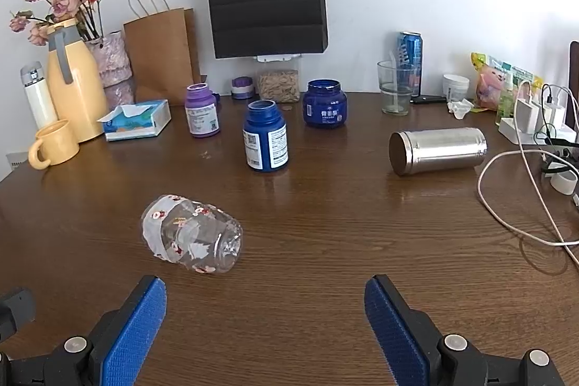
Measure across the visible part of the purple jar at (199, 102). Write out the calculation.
Real span ≈ 10.4 cm
Edges: (197, 83), (204, 136)
Span in the image = √((204 − 197)² + (136 − 83)²) = 53 px
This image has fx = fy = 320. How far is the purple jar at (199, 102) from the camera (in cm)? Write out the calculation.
Depth = focal length × real span ÷ span in the image = 320 × 10.4 ÷ 53 = 62.8 cm
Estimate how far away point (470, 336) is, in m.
0.222
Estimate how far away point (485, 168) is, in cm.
43.2
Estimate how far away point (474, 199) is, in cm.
37.8
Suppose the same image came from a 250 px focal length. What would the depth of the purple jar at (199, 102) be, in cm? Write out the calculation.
Depth = focal length × real span ÷ span in the image = 250 × 10.4 ÷ 53 = 49.1 cm
